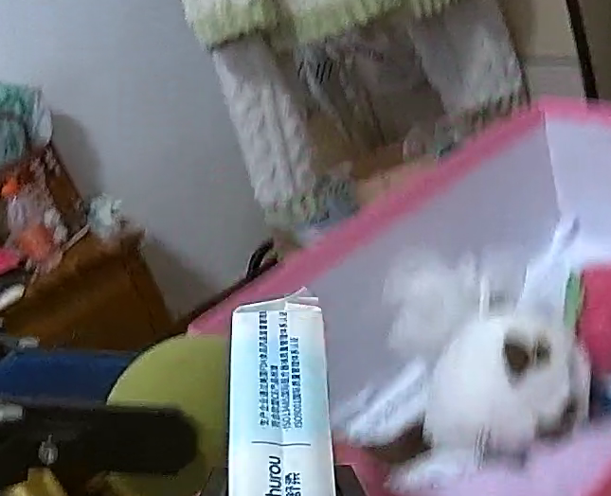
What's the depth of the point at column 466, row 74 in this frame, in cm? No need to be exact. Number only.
134

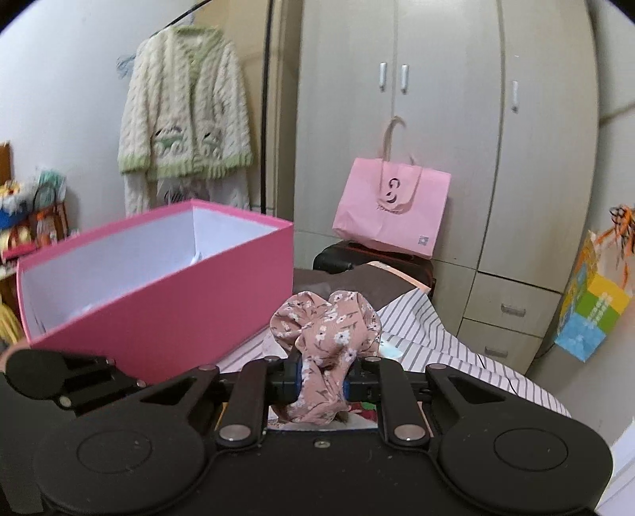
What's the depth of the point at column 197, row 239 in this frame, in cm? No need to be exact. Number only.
45

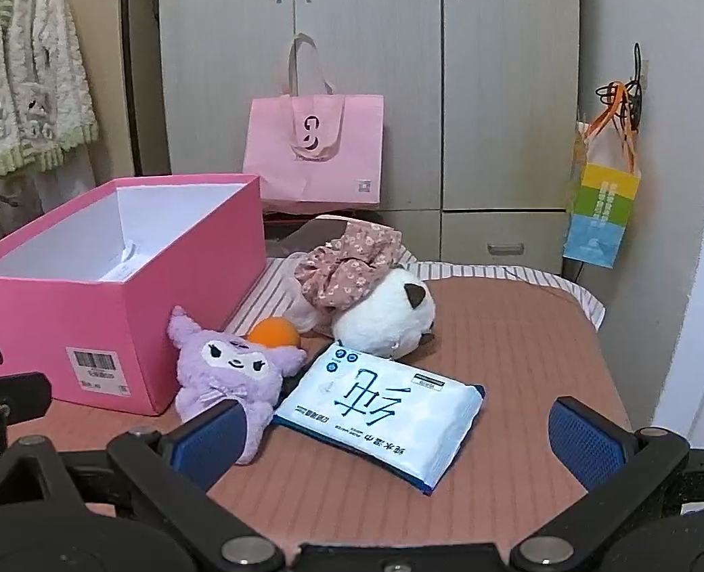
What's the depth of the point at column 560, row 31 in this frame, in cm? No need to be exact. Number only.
107

